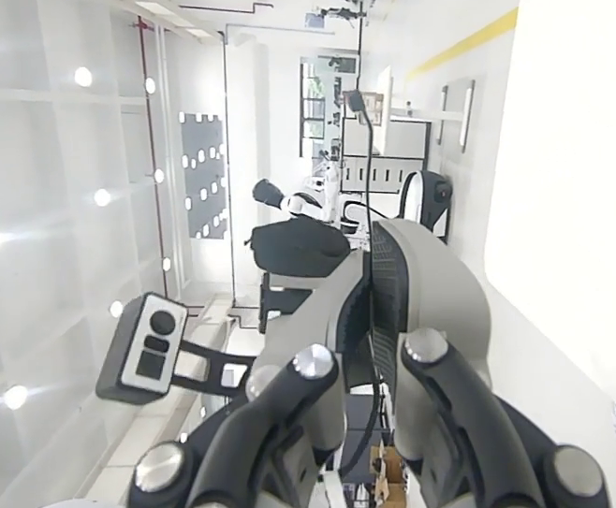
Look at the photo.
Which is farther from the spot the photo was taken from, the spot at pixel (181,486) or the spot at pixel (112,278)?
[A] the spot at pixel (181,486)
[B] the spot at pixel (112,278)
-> B
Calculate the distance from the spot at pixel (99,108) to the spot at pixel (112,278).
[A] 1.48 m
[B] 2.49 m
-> B
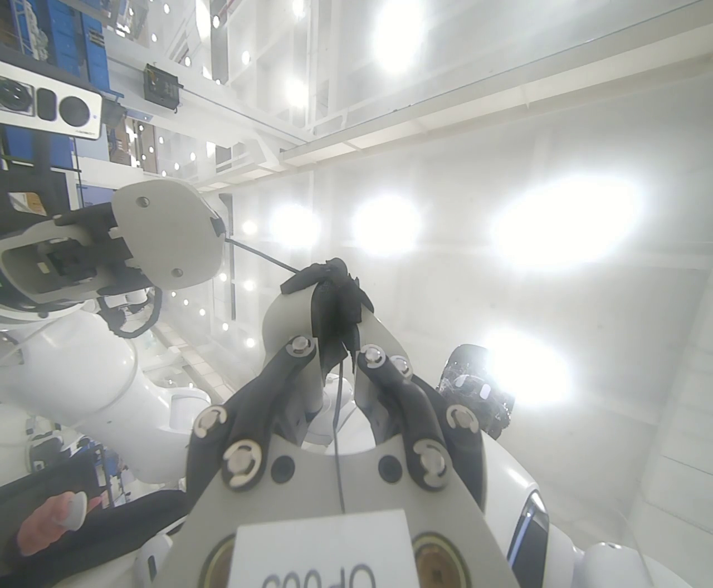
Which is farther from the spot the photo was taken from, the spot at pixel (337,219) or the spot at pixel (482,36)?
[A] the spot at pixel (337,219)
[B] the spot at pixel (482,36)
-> A
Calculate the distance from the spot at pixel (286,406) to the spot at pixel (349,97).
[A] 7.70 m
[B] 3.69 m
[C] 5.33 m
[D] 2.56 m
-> C
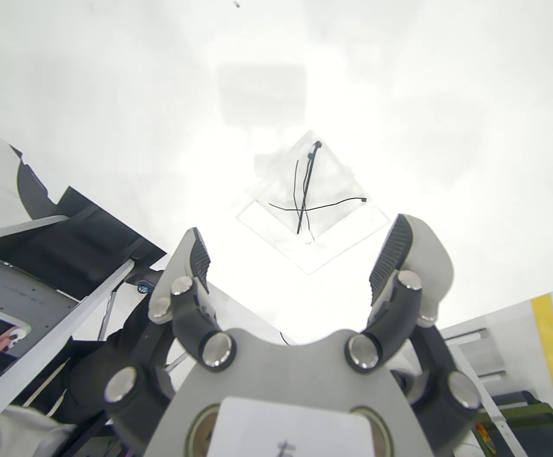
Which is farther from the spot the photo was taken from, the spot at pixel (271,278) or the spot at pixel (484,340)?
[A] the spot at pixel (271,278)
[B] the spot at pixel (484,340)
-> B
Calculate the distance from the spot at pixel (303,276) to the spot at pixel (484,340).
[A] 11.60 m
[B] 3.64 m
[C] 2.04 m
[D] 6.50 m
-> C
